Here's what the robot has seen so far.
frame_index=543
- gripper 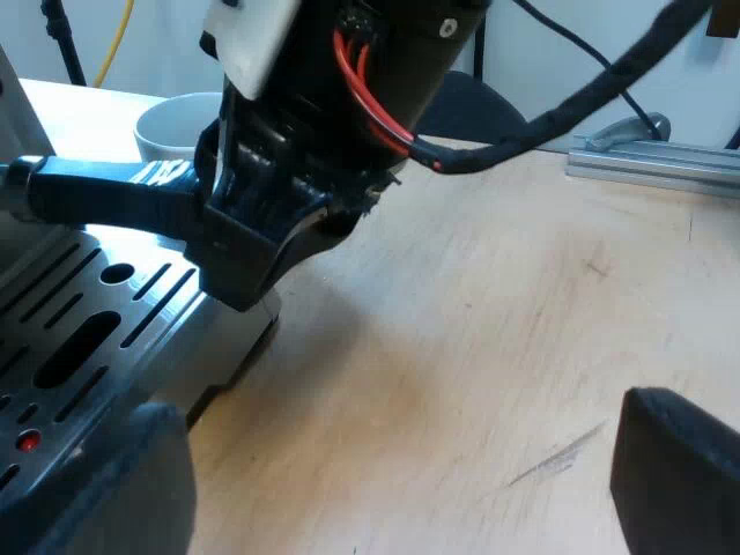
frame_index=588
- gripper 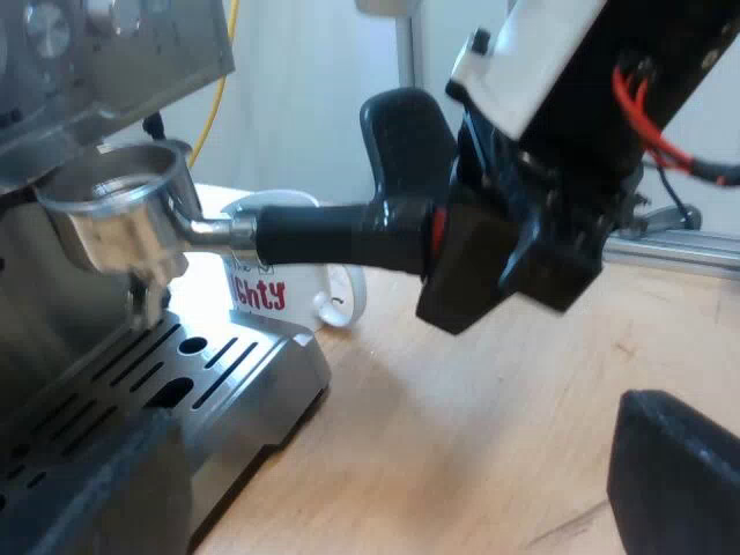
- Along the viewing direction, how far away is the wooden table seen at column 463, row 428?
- approximately 460 mm
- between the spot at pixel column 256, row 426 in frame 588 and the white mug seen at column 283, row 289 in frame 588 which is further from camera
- the white mug seen at column 283, row 289 in frame 588
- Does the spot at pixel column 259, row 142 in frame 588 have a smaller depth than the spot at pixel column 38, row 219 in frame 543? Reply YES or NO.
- NO
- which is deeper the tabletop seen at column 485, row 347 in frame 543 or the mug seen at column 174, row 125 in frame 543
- the mug
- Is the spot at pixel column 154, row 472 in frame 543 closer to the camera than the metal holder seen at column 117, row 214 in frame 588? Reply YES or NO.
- YES
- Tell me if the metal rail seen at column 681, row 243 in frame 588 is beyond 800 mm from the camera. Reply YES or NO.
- NO
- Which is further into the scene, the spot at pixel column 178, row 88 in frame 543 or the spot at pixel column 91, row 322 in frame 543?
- the spot at pixel column 178, row 88 in frame 543
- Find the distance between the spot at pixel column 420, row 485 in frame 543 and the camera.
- approximately 350 mm
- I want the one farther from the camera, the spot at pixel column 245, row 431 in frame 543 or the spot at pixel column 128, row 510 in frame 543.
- the spot at pixel column 245, row 431 in frame 543
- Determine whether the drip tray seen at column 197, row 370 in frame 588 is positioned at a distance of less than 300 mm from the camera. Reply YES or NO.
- NO
